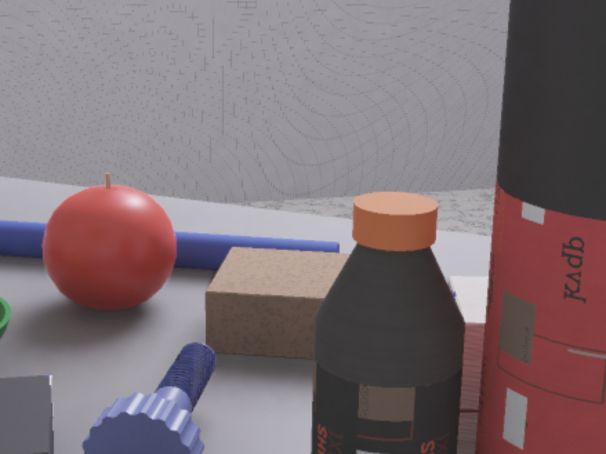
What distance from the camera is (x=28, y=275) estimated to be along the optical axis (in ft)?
2.405

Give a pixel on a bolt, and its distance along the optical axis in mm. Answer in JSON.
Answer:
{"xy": [151, 439], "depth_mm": 443}

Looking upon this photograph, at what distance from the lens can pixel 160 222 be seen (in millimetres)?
658

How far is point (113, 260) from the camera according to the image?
636 mm

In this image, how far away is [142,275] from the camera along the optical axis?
25.45 inches

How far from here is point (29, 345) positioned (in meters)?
0.621

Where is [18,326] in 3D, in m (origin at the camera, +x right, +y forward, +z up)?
(-0.169, 0.648, -0.059)

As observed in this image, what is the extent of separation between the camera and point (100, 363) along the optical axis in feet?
1.967

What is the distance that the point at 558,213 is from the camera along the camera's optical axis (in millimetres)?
345

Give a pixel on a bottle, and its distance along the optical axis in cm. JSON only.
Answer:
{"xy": [389, 382], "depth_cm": 37.6}

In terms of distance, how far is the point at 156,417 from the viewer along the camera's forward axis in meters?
0.442
